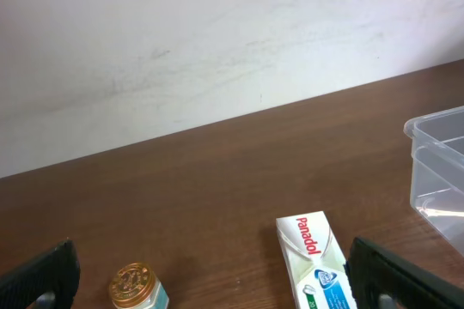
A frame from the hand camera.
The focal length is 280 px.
Compared with the white Panadol box near (x=313, y=254), the small gold-lidded jar near (x=135, y=288) sits to the left in the photo.
In image terms, to be aligned with the gripper, the container near (x=448, y=133) must travel to the left.
Sliding the white Panadol box near (x=313, y=254) over to the container near (x=448, y=133) would move it in the image in this vertical direction: up.
